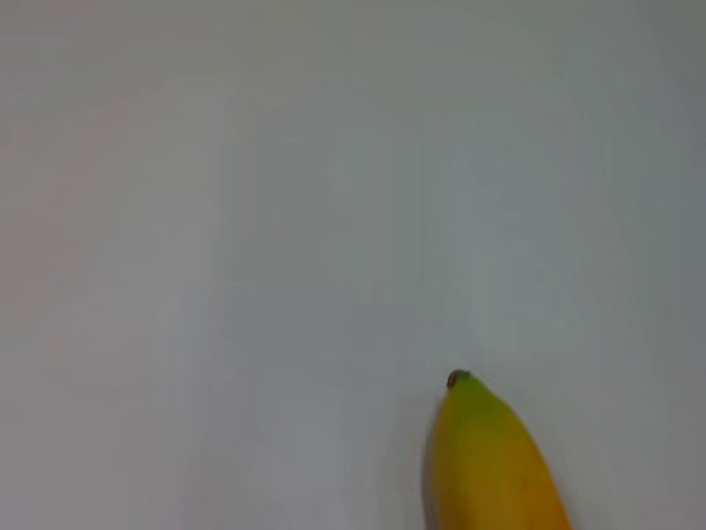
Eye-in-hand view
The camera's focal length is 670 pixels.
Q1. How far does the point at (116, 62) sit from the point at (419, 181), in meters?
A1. Roughly 0.162 m.

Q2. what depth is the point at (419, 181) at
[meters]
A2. Roughly 0.303 m.

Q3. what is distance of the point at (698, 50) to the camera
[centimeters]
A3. Roughly 37.0 cm.

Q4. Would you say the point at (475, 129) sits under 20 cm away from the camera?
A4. No.

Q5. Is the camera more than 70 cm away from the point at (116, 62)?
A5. No.

